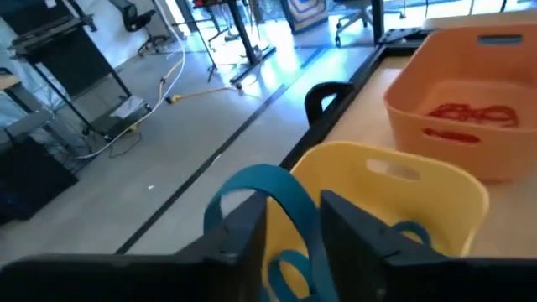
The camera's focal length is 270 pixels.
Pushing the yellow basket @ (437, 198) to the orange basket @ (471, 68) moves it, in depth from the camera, farther
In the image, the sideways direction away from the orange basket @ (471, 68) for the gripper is left.
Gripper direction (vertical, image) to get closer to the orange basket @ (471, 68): up.
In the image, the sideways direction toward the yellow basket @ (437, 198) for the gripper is right.
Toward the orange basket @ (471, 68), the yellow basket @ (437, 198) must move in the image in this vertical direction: up.
